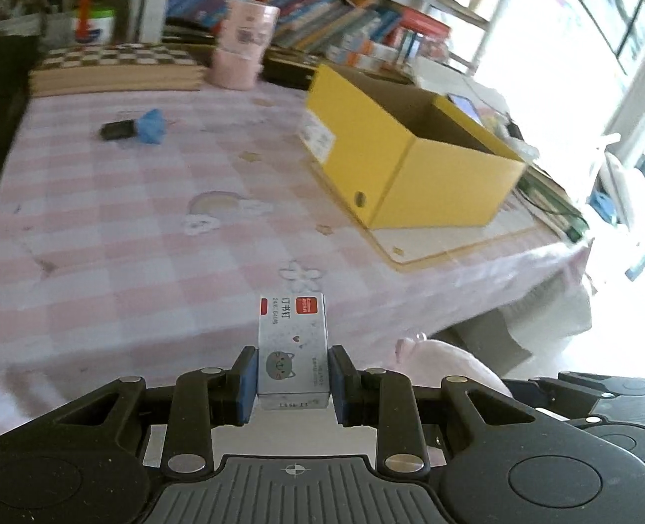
So how far away from us is the chessboard at column 116, row 64 in this picture (centimeters)?
Answer: around 44.0cm
Tell me the distance from the camera to the pink checked tablecloth at column 137, row 230. Measure in centimeters.
Answer: around 29.3cm
How far are the point at column 614, row 220 and the small white staple box at column 293, row 347 from each other (centimeters)?
Answer: around 326.0cm
Tell me which of the point at column 455, row 48 and the pink cup at column 242, row 49 is more distant from the lens.
Answer: the point at column 455, row 48
Of the two, the black binder clip at column 116, row 129 and the small white staple box at column 293, row 347, which is closest to the camera?
Answer: the small white staple box
Can you tell if the blue scrap at column 150, row 127 is more than 30cm away from the camera? Yes or no?
Answer: yes
